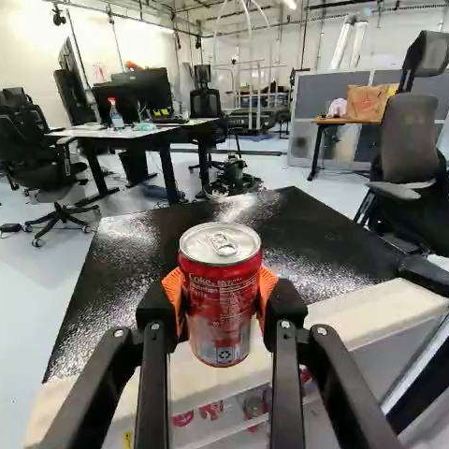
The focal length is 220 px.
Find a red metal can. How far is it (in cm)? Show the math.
Pixel: (223, 328)
Edge pixels: (220, 223), (220, 366)
Size in the image = 366 - 223 = 143 px
Actual size: about 11.2 cm
Distance = focal length * actual size / size in the image = 220 * 11.2 / 143 = 17.2 cm
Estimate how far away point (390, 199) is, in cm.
110.8
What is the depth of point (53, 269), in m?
1.578
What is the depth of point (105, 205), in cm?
250.7
